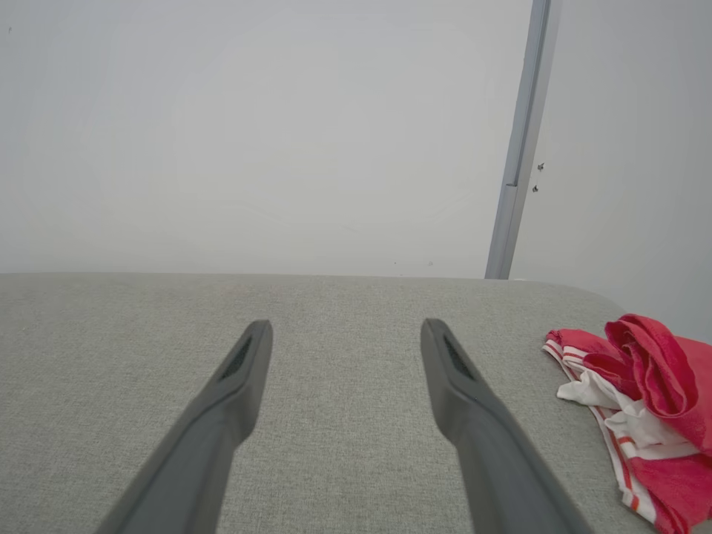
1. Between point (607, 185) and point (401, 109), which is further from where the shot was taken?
point (607, 185)
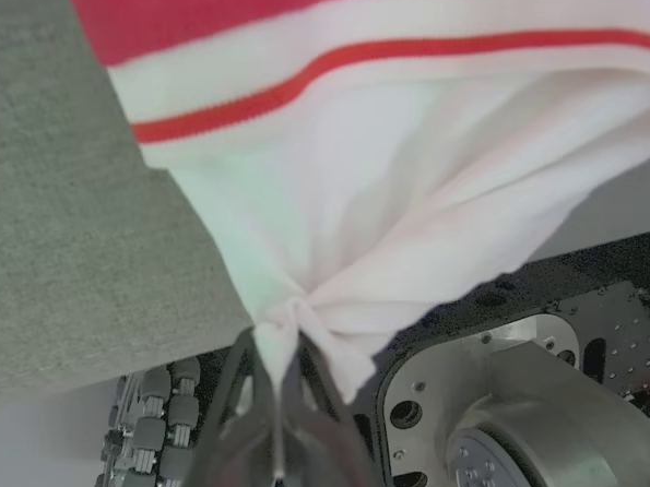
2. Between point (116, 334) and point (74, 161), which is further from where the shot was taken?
point (116, 334)
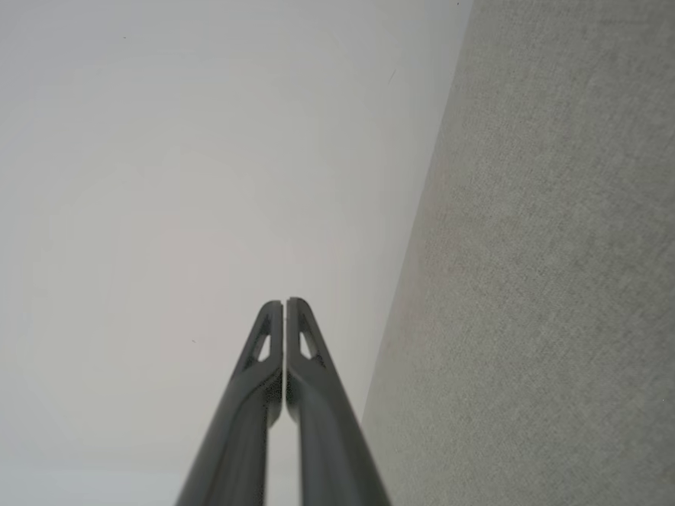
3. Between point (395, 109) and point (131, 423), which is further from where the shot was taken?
point (131, 423)
